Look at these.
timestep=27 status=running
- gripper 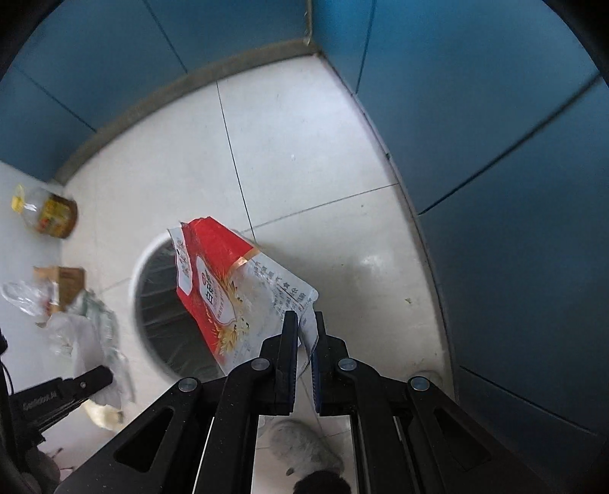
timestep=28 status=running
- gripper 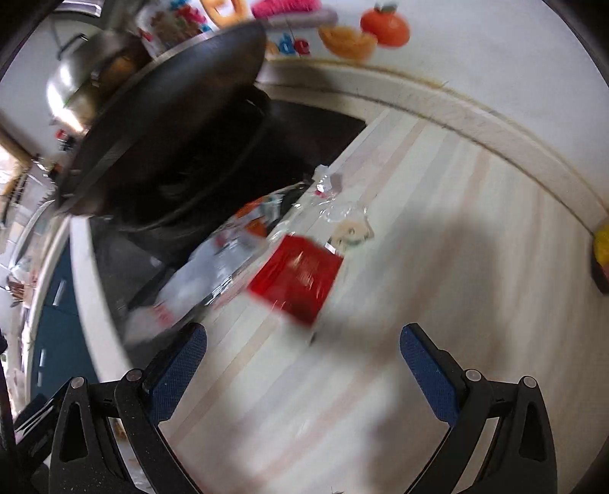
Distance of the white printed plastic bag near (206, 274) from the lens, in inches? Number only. 8.1
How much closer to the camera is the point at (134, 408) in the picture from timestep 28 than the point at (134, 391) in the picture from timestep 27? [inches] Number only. 18.7
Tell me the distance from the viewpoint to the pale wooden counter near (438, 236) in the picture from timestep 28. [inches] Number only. 7.0
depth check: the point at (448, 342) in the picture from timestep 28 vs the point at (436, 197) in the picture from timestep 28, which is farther point at (436, 197) in the picture from timestep 28
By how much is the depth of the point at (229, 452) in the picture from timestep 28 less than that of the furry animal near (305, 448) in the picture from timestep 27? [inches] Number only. 10.4
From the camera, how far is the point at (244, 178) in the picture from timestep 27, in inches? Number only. 22.0
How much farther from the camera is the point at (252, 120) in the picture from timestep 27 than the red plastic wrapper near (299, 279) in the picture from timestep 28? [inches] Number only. 15.5
